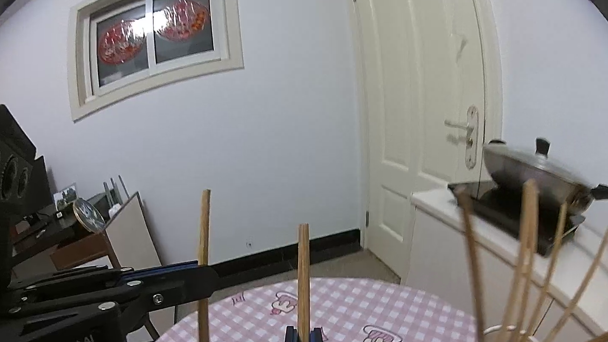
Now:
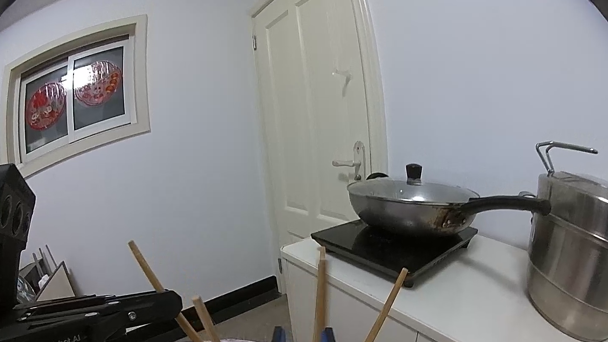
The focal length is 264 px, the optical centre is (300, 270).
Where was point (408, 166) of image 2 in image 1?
[538, 140]
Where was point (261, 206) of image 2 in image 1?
[354, 156]
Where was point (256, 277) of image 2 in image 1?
[337, 228]
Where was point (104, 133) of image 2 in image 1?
[190, 67]
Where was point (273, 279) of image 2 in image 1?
[356, 232]
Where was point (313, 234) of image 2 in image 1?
[450, 185]
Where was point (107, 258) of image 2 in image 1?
[187, 191]
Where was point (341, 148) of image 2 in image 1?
[452, 110]
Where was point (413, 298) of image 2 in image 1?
[548, 266]
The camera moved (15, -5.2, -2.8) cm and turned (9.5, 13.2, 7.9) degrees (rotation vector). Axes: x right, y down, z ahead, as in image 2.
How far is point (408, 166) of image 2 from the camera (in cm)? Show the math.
Same point in image 1: (538, 140)
Lens distortion: too large to triangulate
Depth by eye ≈ 53.6 cm
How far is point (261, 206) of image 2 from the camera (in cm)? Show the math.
Same point in image 1: (354, 156)
Lens distortion: too large to triangulate
Depth by eye ≈ 173.0 cm
